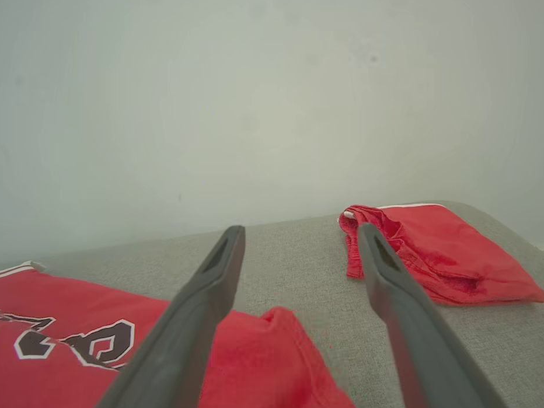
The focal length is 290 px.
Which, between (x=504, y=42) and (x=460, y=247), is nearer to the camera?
(x=460, y=247)

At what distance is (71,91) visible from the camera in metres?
0.509

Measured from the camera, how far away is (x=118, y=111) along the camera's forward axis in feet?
1.699

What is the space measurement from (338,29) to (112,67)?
360 mm

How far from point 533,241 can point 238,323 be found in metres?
0.750

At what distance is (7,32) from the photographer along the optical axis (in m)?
0.478

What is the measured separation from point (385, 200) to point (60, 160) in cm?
60.7

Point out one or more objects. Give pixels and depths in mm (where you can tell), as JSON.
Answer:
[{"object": "garment", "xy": [55, 344]}, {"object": "red cloth", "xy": [439, 253], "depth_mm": 246}]

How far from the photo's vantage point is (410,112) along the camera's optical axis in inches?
19.60

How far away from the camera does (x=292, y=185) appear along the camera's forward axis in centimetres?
55.9

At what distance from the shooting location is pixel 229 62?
0.483 m

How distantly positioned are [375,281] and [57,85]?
0.600 metres

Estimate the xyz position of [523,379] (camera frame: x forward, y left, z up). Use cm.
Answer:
(16.9, -18.1, -12.6)

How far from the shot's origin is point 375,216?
293 mm

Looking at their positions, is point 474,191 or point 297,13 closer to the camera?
point 297,13

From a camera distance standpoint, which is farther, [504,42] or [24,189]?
[24,189]

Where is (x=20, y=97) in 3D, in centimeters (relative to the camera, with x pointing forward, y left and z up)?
(51.4, 40.5, 17.1)

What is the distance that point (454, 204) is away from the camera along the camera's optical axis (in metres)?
0.433
